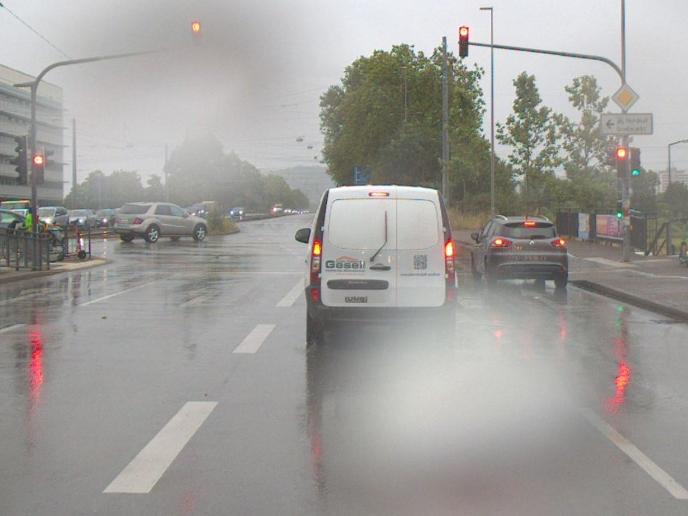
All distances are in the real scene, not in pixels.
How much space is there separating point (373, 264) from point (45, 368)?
11.9ft

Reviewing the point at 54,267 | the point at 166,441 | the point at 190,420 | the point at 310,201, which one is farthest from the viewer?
the point at 54,267

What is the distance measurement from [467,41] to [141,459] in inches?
1015

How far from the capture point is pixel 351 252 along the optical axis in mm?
12256

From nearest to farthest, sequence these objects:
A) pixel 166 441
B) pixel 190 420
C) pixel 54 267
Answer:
pixel 166 441, pixel 190 420, pixel 54 267

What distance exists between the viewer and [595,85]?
48.3m

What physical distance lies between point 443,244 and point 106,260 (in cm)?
2408

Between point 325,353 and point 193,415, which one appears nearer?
point 193,415

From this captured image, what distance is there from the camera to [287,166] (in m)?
12.3

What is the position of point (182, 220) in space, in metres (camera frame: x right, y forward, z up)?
(-7.45, 51.39, 1.68)

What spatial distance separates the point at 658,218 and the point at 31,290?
57.0ft

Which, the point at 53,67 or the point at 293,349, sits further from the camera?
the point at 53,67

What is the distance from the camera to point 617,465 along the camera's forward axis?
31.7 m

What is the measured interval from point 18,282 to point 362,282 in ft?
46.0

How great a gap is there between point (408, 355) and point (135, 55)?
2185cm

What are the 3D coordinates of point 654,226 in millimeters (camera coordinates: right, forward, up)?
(9048, 31628, 867)

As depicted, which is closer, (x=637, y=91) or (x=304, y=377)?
(x=304, y=377)

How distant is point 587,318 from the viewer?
3183 centimetres

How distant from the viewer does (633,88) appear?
31.7 m

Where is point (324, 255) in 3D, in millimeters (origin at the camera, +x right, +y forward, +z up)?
(-213, 12278, 27)

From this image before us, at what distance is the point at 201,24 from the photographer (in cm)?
3147

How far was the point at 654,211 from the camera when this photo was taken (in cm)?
3167

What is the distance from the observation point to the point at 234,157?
12.2 m
